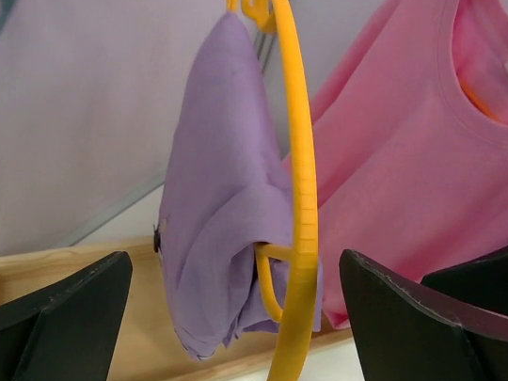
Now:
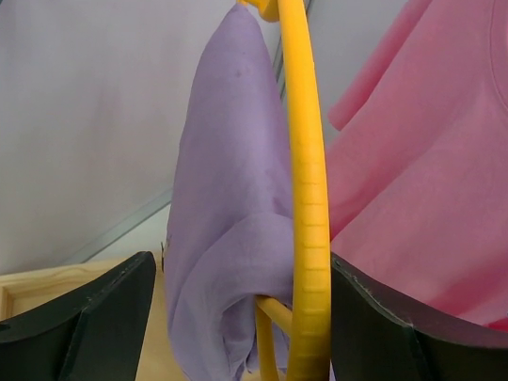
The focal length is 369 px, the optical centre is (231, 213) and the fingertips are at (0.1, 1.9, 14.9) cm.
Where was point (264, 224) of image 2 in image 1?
[261, 192]
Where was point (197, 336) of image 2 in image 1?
[200, 288]
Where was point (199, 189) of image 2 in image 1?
[202, 168]
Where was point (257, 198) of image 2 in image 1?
[254, 173]
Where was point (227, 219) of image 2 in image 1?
[230, 189]
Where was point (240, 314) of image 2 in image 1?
[242, 262]
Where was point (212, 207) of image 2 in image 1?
[214, 182]
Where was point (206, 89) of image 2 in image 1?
[202, 87]
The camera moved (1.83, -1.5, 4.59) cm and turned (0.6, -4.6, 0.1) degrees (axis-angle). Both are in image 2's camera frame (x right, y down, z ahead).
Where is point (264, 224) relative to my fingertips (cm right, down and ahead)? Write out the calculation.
Match in image 1: (261, 192)
Lens distortion: small
With the camera's turn undone = (261, 192) rotated by (-0.6, 4.6, -0.1) degrees = (291, 196)
Parallax in y = 196 − 224 = -28 px
Pixels from centre = 196 − 213 = -17 px
Depth = (focal length × move down − pixels from centre × move ahead) ÷ parallax = (369 × (-1.5) − (-17) × 4.59) ÷ (-28) = (-553.5 − (-78.03)) ÷ (-28) = -475.47 ÷ (-28) = 17.0 cm
Right of the camera = (x − centre x) × depth ÷ focal length = (264 − 231) × 17.0 ÷ 369 = 1.5 cm
Down from the camera = (y − centre y) × depth ÷ focal length = (224 − 213) × 17.0 ÷ 369 = 0.5 cm
Offset = (right, down, depth) − fingertips = (1.5, 0.5, 17.0) − (0.1, 1.9, 14.9) = (1.4, -1.4, 2.1) cm
Between the fingers? no
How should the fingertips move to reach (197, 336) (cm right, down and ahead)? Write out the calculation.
Match in image 1: (200, 288)
Lens distortion: small
With the camera's turn undone = (200, 288) rotated by (-0.6, 4.6, -0.1) degrees = (230, 292)
Parallax in y = 292 − 336 = -44 px
Pixels from centre = 292 − 213 = 79 px
Depth = (focal length × move down − pixels from centre × move ahead) ÷ parallax = (369 × (-1.5) − 79 × 4.59) ÷ (-44) = (-553.5 − 362.61) ÷ (-44) = -916.11 ÷ (-44) = 20.8 cm
Right of the camera = (x − centre x) × depth ÷ focal length = (197 − 231) × 20.8 ÷ 369 = -1.9 cm
Down from the camera = (y − centre y) × depth ÷ focal length = (336 − 213) × 20.8 ÷ 369 = 6.9 cm
Offset = (right, down, depth) − fingertips = (-1.9, 6.9, 20.8) − (0.1, 1.9, 14.9) = (-2.0, 5.0, 5.9) cm
Between the fingers? no
